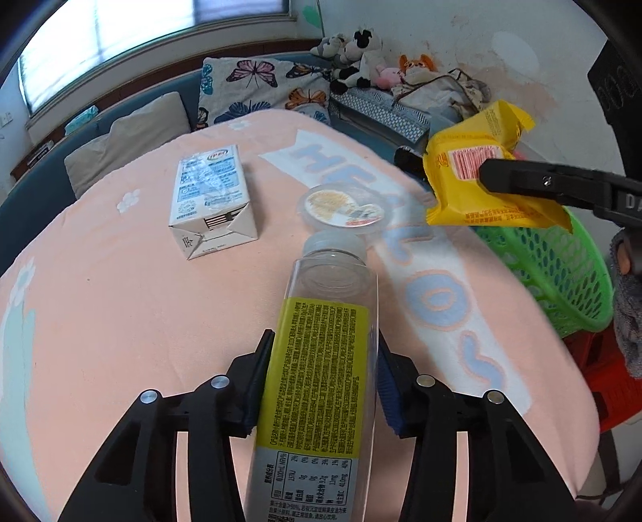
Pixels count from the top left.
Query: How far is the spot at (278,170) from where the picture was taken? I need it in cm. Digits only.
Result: 26.0
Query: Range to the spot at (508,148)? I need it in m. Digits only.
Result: 0.112
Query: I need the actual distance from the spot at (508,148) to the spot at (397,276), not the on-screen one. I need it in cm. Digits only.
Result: 13.0
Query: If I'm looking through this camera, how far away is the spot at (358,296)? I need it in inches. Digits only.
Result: 4.3
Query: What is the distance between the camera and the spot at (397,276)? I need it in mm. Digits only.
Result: 184
